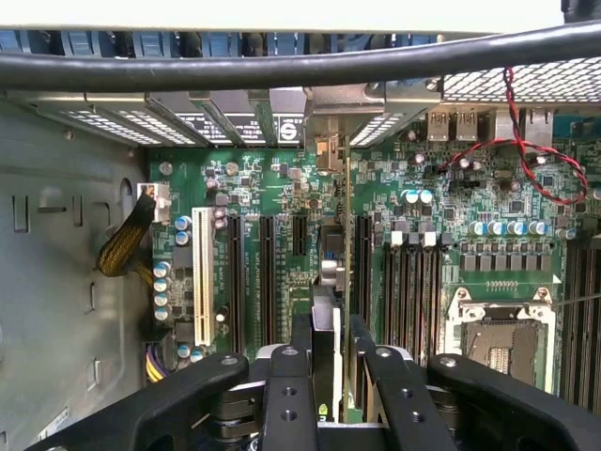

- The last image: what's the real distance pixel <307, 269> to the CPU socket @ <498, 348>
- Straight line: 14.1 cm.
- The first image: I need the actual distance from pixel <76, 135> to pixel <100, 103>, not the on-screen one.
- Roughly 5.1 cm.
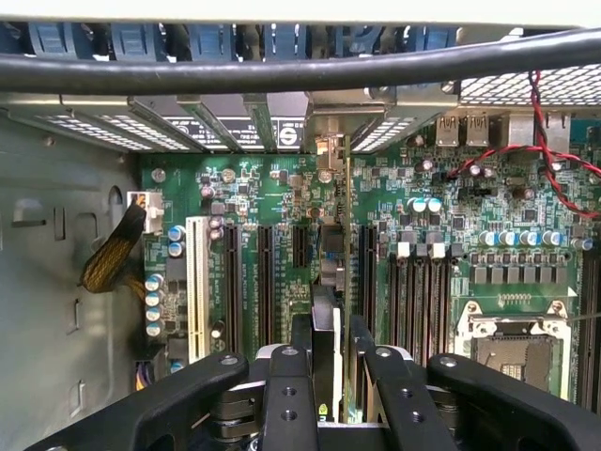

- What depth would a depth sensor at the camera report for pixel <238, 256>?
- Approximately 22.4 cm.
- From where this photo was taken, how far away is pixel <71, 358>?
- Roughly 16.6 cm from the viewpoint.
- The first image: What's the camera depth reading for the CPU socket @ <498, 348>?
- Roughly 24.9 cm.
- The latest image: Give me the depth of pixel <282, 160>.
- The depth is 22.6 cm.
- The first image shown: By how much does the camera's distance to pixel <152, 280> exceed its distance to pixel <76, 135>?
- Around 7.6 cm, I think.
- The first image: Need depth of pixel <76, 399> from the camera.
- Estimated at 17.0 cm.
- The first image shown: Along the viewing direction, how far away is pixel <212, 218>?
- Around 23.7 cm.
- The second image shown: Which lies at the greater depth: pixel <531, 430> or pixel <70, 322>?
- Looks like pixel <70, 322>.
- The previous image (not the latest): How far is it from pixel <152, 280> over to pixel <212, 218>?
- Around 5.9 cm.
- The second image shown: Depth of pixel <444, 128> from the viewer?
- 21.0 cm or so.
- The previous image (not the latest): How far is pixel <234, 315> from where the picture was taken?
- Depth: 23.6 cm.
